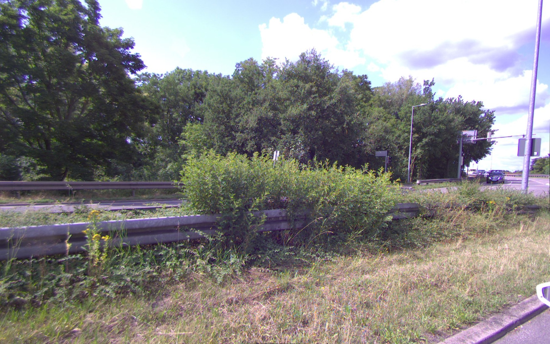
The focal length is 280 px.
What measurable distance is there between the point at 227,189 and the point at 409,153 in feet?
120

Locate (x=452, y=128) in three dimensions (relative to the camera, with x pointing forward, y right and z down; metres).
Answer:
(35.37, 21.97, -5.52)

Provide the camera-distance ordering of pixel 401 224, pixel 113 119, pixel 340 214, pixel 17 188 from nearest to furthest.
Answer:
pixel 340 214 → pixel 401 224 → pixel 17 188 → pixel 113 119

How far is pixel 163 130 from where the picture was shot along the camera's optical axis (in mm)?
38153

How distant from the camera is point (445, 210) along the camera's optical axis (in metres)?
6.17

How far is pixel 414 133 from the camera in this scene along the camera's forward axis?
33.0 metres

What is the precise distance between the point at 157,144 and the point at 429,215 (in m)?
36.4

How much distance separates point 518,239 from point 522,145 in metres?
5.80

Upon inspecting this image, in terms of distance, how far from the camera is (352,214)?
4650 millimetres

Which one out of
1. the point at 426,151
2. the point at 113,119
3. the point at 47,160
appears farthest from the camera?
the point at 426,151

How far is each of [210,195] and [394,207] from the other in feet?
11.7

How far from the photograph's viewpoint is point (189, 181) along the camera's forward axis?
138 inches

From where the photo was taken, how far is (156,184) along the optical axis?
1356 cm

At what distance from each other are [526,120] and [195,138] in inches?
984

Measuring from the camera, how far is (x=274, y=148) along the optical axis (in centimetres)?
1841

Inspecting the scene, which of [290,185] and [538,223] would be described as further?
[538,223]

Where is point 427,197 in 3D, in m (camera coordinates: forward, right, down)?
(5.82, 3.10, 0.46)

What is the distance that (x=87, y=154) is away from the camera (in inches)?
605

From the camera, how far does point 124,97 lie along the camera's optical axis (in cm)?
1353

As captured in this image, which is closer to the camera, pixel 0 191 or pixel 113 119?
pixel 0 191

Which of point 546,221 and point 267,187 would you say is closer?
point 267,187

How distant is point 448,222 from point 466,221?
64 cm

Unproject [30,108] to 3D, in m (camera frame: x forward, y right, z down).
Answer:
(13.23, -11.56, -2.97)
